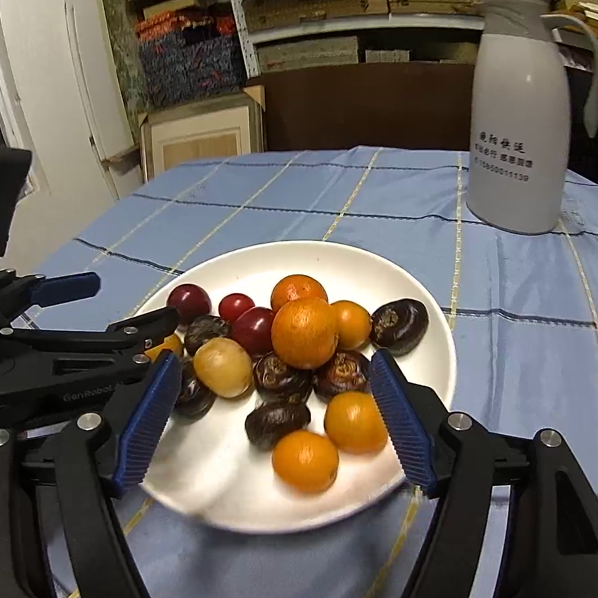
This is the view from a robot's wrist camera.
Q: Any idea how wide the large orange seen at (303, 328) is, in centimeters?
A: 4.1 cm.
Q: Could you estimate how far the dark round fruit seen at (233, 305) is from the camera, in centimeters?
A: 27.7 cm.
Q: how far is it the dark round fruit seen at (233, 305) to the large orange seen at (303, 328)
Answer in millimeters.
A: 94 mm.
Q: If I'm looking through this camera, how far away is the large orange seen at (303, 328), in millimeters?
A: 198 mm.
